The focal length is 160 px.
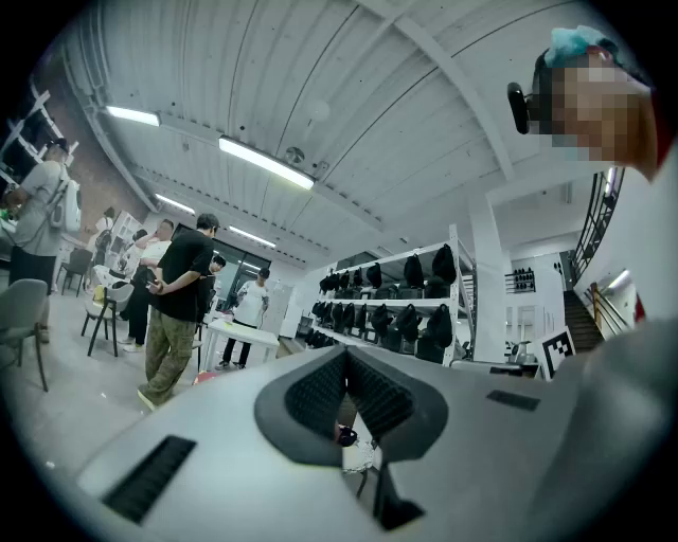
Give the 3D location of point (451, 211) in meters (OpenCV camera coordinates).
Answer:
(1.548, -0.827, 1.960)

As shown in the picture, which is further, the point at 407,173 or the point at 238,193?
the point at 238,193

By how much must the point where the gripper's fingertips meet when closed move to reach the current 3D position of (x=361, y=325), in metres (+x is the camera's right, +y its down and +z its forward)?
(0.162, 0.465, 1.302)

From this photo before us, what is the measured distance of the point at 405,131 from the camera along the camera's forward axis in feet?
3.956

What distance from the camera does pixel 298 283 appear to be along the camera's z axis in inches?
208.87

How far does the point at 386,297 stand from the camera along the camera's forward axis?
162.8 cm

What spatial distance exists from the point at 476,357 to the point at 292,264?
522.0 cm

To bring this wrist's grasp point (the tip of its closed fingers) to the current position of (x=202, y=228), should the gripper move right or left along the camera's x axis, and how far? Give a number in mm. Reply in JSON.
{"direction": "left", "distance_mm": 1383}

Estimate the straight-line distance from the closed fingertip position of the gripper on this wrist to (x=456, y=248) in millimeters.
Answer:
1190

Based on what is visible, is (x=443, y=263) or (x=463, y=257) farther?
(x=463, y=257)

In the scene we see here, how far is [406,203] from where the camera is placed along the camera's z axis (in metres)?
2.118

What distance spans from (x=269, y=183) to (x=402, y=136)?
203.9 cm

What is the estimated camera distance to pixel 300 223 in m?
3.282

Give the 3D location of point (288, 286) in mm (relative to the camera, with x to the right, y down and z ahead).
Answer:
(-1761, 562, 5004)

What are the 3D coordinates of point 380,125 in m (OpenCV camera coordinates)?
(0.360, -1.380, 1.209)

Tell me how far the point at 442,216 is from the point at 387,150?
1.297 m

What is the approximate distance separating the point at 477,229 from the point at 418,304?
1023 mm

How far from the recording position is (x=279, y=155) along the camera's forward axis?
172.8 cm

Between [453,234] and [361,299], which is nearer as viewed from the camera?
[453,234]

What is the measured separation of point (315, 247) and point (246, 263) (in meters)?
2.560

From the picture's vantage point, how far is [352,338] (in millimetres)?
1774

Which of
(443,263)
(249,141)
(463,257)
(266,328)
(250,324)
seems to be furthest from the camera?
(266,328)

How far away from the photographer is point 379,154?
59.61 inches

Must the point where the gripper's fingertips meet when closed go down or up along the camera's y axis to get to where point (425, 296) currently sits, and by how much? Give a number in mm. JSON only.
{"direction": "down", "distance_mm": 180}

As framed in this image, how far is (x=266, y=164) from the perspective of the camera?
4.865 ft

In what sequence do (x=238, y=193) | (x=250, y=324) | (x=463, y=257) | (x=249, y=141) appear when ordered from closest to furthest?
(x=463, y=257) → (x=249, y=141) → (x=250, y=324) → (x=238, y=193)

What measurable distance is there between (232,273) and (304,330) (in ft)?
9.946
